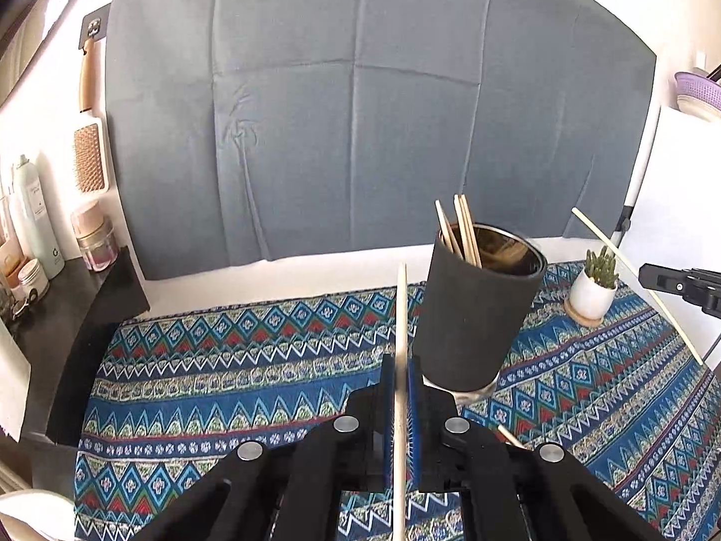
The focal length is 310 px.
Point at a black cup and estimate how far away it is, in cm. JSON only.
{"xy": [474, 313], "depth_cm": 24.9}
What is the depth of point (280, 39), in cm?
27.8
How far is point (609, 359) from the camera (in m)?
0.38
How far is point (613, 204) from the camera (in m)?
0.68
